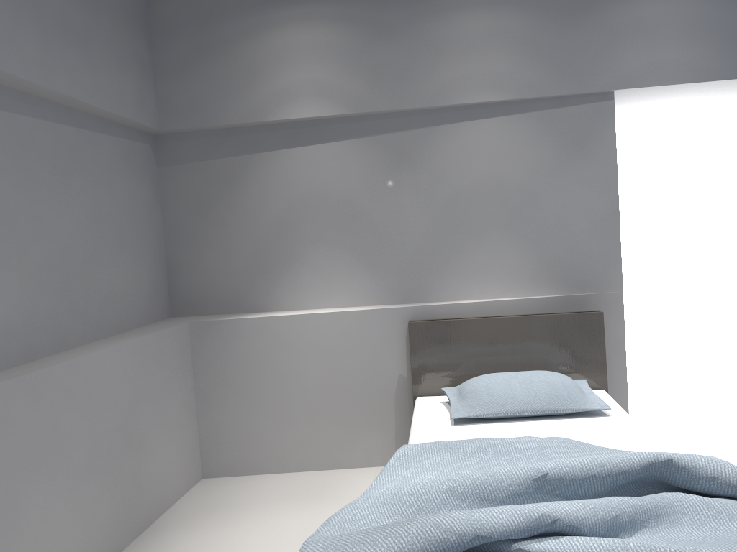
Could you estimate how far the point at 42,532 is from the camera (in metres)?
2.33

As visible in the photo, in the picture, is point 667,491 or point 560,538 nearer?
point 560,538

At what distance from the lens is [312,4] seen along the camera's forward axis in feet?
11.7

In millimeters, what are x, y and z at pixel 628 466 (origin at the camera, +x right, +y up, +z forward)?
(771, -564, 1891)

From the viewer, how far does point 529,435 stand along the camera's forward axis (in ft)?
8.78

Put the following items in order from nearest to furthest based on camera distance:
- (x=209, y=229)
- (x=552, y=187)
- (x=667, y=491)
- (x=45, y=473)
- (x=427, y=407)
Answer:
(x=667, y=491) < (x=45, y=473) < (x=427, y=407) < (x=552, y=187) < (x=209, y=229)

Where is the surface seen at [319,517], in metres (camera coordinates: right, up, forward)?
(-0.23, -1.14, 3.02)

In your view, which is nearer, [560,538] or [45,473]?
[560,538]

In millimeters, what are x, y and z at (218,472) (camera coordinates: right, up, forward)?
(-852, -1117, 3622)

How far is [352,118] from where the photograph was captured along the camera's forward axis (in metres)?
3.66

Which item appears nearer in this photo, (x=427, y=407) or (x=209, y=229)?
(x=427, y=407)

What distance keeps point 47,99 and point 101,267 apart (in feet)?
2.66

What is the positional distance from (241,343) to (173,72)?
159cm

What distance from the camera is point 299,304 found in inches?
149

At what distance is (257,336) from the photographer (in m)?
3.57

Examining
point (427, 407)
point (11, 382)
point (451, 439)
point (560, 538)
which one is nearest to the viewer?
point (560, 538)

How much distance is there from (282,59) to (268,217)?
35.3 inches

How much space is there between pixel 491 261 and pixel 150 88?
2.16 m

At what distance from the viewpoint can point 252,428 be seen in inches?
142

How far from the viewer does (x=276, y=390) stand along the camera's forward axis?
3.59m

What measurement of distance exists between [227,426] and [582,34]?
2.91 m

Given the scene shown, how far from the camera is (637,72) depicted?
11.3 ft

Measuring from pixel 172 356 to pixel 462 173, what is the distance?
1876 mm
